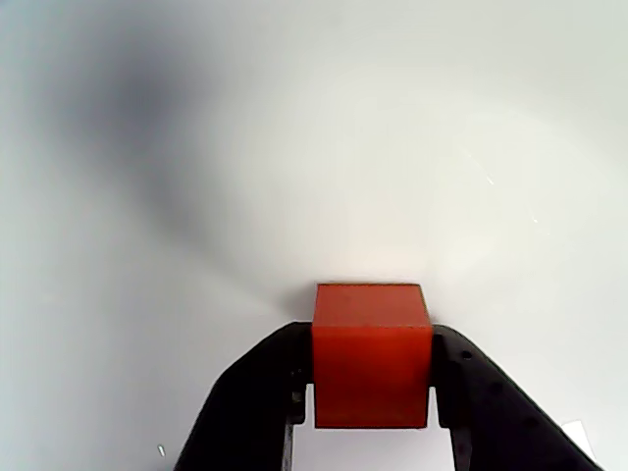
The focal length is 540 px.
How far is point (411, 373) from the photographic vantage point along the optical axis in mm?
104

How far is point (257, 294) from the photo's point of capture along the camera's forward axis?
0.399 ft

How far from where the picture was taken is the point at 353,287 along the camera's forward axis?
4.64 inches

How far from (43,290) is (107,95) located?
5.9 cm

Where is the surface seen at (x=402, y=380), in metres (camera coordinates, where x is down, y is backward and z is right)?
(0.030, -0.105, 0.010)

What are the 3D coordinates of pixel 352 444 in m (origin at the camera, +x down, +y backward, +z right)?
(0.055, -0.132, 0.000)

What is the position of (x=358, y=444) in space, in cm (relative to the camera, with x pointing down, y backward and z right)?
(5.5, -13.2, 0.1)

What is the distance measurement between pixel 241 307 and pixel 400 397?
43 millimetres

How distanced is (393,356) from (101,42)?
86mm

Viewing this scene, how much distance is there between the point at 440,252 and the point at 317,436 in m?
0.059

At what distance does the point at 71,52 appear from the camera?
0.088 metres

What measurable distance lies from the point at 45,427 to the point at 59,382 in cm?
2.7

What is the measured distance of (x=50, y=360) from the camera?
131 millimetres

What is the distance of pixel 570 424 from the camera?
123 mm

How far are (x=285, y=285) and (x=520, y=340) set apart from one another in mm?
56

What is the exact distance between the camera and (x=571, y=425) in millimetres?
123

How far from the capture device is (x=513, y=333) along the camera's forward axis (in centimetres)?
11.7

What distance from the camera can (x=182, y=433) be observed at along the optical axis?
0.450ft
